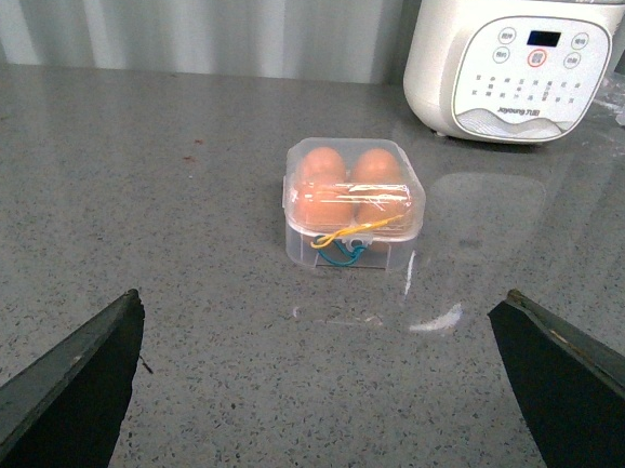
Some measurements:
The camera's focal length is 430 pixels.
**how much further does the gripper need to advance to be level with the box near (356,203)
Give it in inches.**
7.4 in.

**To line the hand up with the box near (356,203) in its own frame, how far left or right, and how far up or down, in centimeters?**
Move 4.6 cm to the right and 7.5 cm down.

